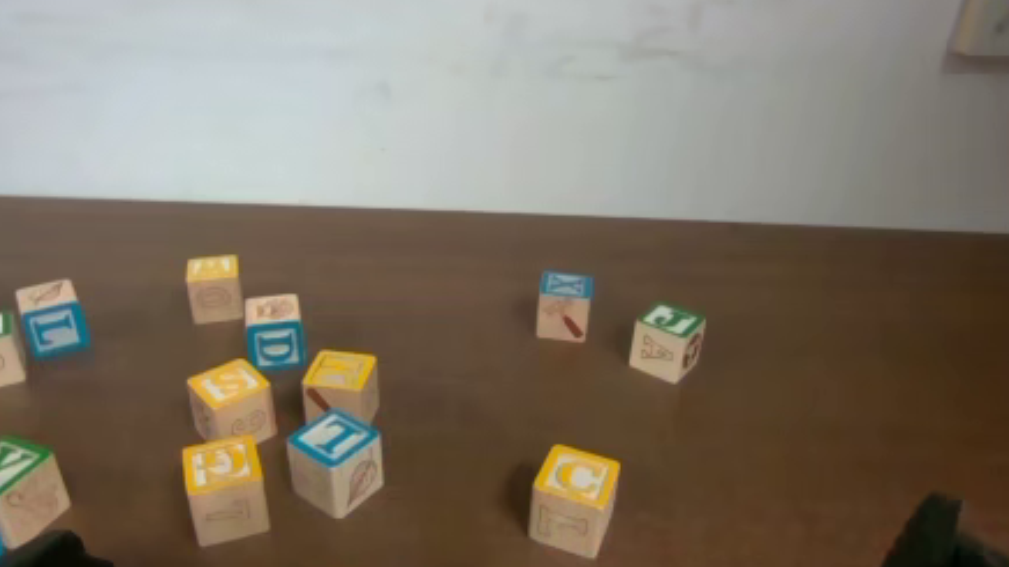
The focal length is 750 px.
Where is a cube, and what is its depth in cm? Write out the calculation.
Location: (575, 487)
Edges: (559, 547), (586, 451)
Span in the image = sqrt((586 - 559)**2 + (547 - 451)**2) = 100 px
True span ~ 4.1 cm
Distance = focal length * true span / span in the image = 750 * 4.1 / 100 = 30.7 cm
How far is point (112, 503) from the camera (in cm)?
33.3
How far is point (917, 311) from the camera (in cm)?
49.9
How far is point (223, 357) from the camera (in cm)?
43.6
